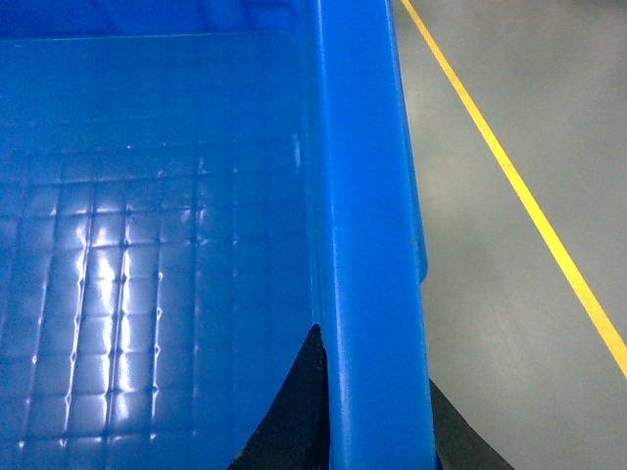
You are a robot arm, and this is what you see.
distant one of pixel (236, 393), pixel (337, 420)	pixel (236, 393)
lens-to-pixel (41, 314) distance	22.1 cm
estimated depth of pixel (306, 433)	6.1 cm
pixel (528, 372) z-depth	105.6 cm
distant one of pixel (131, 446), pixel (38, 50)	pixel (38, 50)
distance between pixel (41, 314) and pixel (306, 433)	22.4 cm
direct distance pixel (337, 420)–pixel (528, 372)	118.4 cm
